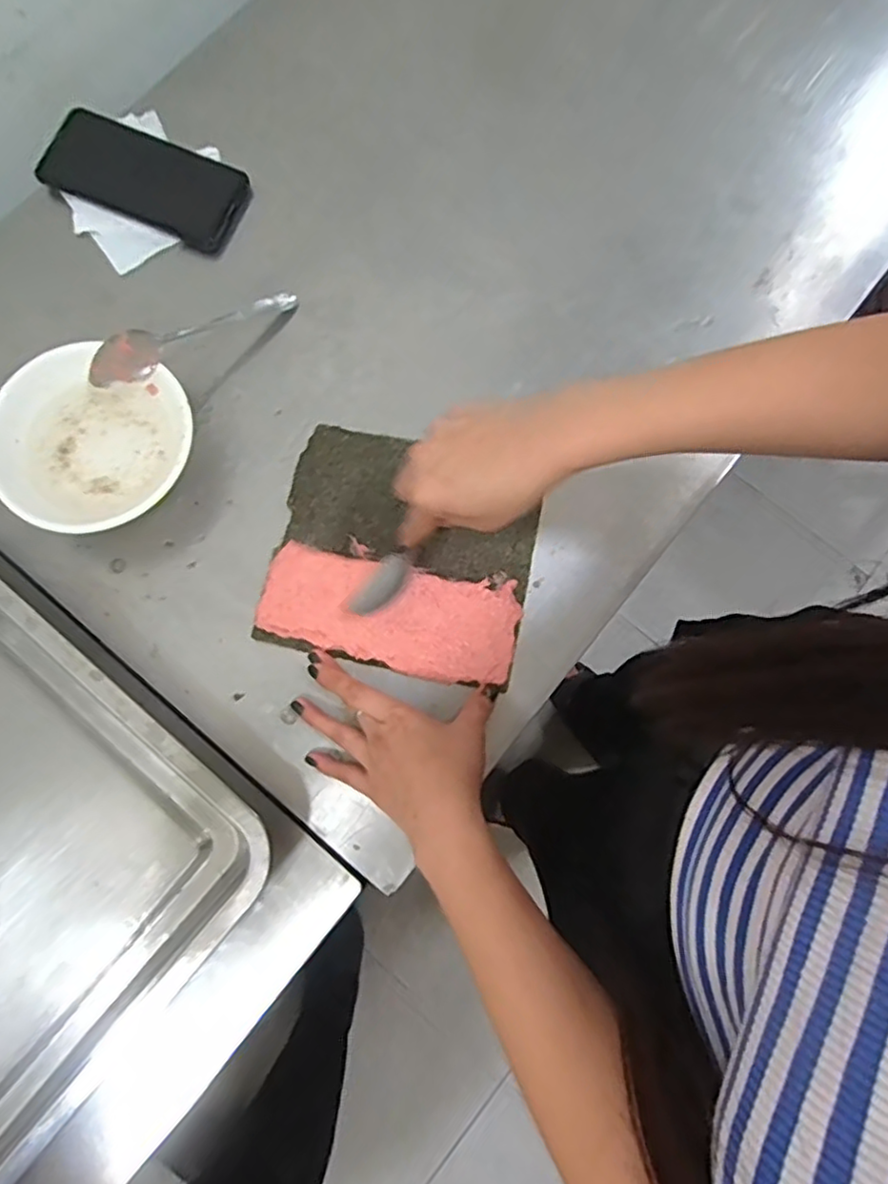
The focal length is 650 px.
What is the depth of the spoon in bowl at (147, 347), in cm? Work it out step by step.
Opposite edges: (92, 358), (296, 308)
Real size across the line of sight ≈ 16.5 cm
Size in the image = √((296 - 92)² + (358 - 308)²) = 210 px
Distance from the camera = focal length × real size / size in the image = 650 × 16.5 / 210 = 51.1 cm
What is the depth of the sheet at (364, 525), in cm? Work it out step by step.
Opposite edges: (274, 553), (533, 551)
Real size across the line of sight ≈ 19.9 cm
Size in the image = √((533 - 274)² + (553 - 551)²) = 259 px
Distance from the camera = focal length × real size / size in the image = 650 × 19.9 / 259 = 49.9 cm
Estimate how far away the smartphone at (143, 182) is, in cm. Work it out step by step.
Opposite edges: (51, 140), (240, 220)
Real size across the line of sight ≈ 17.5 cm
Size in the image = √((240 - 51)² + (220 - 140)²) = 205 px
Distance from the camera = focal length × real size / size in the image = 650 × 17.5 / 205 = 55.5 cm
